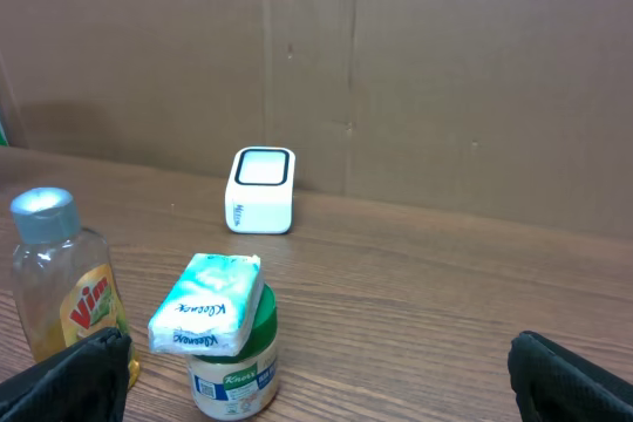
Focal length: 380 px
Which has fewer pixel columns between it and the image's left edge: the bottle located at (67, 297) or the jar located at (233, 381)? the bottle
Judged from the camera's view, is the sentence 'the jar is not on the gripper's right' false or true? true
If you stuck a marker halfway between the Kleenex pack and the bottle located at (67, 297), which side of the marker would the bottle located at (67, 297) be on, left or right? left
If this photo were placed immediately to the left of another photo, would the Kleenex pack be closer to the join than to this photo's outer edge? no
